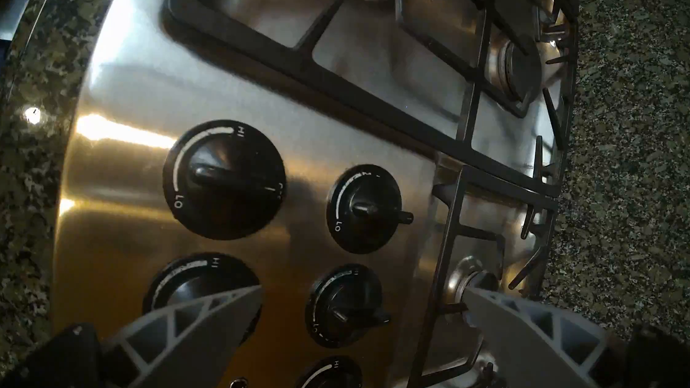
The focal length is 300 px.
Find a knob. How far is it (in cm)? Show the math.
Position in the image: (187, 281)
Opposite edges: (148, 289), (245, 264)
Apparent size = √((245 − 148)² + (289 − 264)²) = 100 px
True size ≈ 5.4 cm
Depth = focal length × true size / apparent size = 300 × 5.4 / 100 = 16.2 cm
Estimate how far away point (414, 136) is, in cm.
22.0
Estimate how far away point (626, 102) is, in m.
0.39
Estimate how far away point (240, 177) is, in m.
0.15
